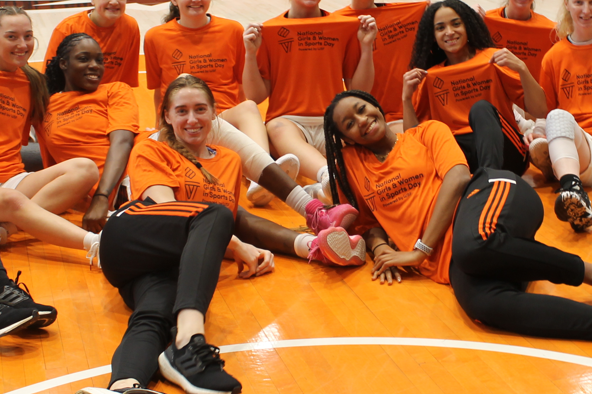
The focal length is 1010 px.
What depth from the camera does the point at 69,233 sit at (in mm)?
4229

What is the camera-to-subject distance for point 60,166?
4552 millimetres

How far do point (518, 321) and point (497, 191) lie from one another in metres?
0.47

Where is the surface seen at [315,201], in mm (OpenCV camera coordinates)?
(88, 17, 4397)

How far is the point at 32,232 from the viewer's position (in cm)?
431

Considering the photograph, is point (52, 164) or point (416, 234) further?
point (52, 164)

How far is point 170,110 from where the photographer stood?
3.96m

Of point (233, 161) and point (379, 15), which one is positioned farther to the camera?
point (379, 15)

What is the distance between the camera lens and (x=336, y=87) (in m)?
5.28

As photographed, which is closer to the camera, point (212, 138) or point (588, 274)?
point (588, 274)

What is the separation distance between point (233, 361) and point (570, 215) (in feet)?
5.40

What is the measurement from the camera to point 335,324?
3.66 m

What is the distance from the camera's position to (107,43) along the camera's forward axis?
552 centimetres

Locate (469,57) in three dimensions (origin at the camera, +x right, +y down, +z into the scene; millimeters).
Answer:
(836, -675, 4787)

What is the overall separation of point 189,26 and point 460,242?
8.12ft

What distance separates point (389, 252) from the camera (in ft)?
12.9

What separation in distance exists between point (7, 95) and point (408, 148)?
1.90 meters

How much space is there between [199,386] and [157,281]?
1.64 feet

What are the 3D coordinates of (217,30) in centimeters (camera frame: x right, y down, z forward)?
(-42, -90, 545)

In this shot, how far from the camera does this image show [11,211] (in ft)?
14.0

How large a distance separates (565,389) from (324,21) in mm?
2659
